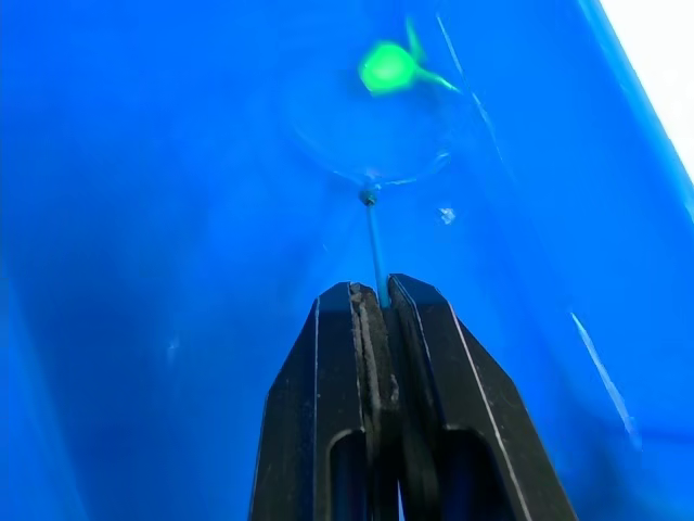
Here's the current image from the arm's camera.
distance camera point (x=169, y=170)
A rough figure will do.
15 centimetres

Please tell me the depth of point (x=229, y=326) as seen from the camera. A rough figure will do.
14 centimetres

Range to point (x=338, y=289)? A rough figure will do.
8 centimetres

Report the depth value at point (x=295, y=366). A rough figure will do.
6 centimetres

